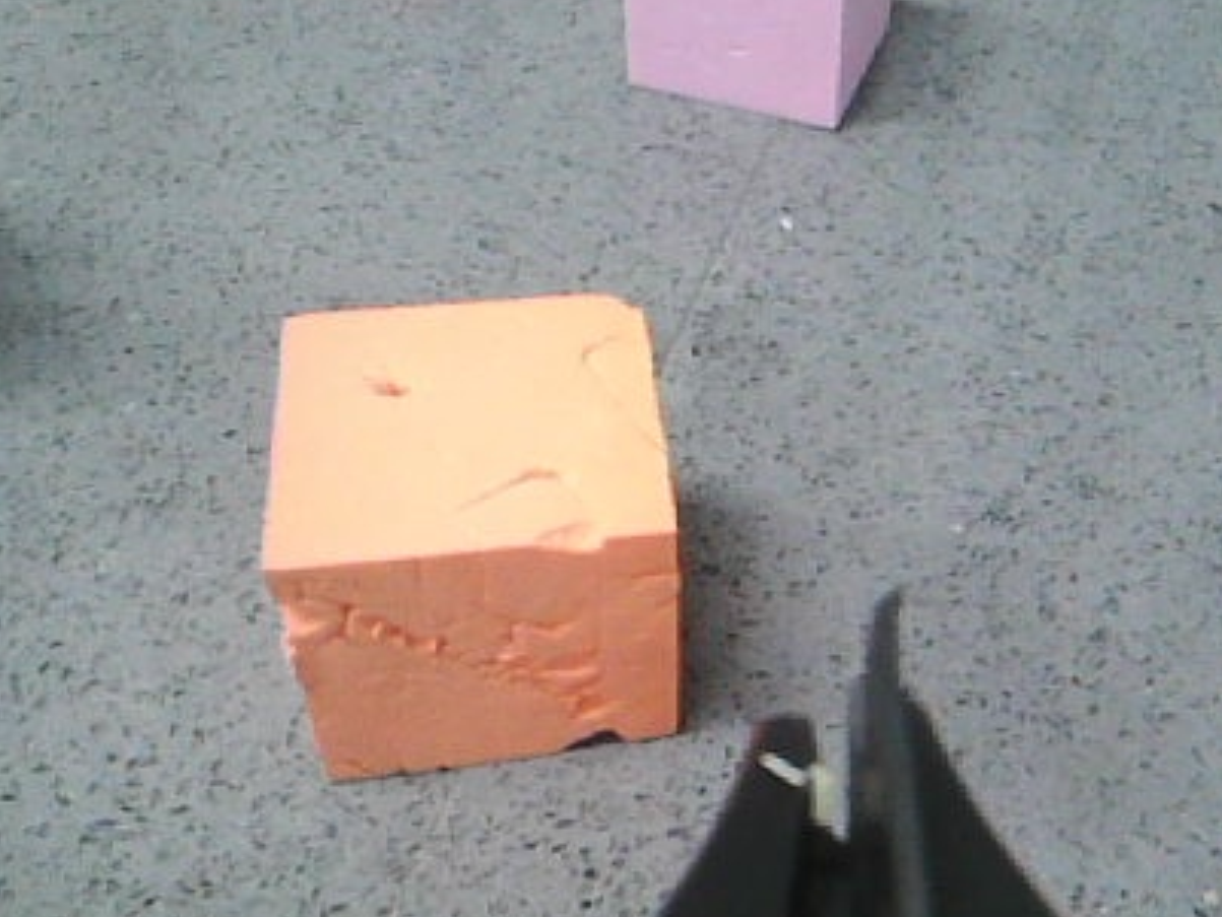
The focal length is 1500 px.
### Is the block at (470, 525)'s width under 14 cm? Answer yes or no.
Yes

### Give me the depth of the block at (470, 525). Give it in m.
Estimated at 0.236 m.

